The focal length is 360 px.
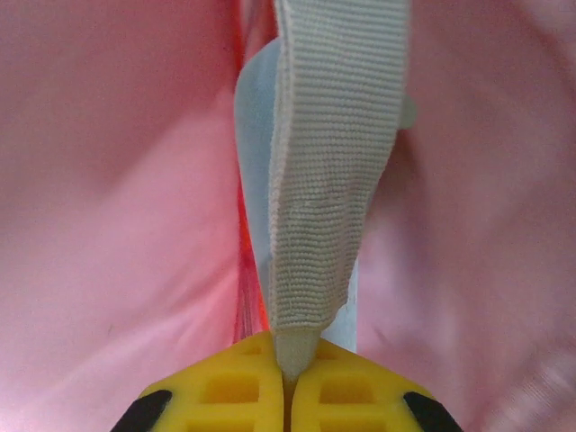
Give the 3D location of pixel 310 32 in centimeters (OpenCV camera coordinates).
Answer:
(0.4, -3.0, 5.7)

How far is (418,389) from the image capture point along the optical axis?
6.5cm

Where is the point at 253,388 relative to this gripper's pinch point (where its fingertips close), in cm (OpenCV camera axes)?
(-0.8, -0.2, -2.2)

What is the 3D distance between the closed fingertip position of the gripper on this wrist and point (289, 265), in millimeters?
39

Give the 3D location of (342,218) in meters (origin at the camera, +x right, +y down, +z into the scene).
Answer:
(0.010, 0.000, 0.068)

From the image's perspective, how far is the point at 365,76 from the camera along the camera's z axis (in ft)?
0.20

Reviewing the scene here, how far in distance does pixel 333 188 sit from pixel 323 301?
0.02m

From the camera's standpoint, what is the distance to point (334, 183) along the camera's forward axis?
6.4 cm

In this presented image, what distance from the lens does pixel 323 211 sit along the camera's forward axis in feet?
0.21

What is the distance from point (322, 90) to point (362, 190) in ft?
0.07

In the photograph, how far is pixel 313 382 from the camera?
6.8 cm

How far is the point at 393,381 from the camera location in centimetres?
6.7

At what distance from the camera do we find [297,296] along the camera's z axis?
0.07 metres

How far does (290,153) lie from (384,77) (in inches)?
0.87

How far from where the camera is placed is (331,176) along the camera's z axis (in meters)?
0.06

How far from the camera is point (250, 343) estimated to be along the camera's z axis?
85 millimetres

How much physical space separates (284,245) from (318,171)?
0.048 feet

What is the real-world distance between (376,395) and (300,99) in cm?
5.4

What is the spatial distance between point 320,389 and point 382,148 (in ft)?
0.16

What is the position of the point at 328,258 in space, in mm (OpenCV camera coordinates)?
(8, 8, 68)
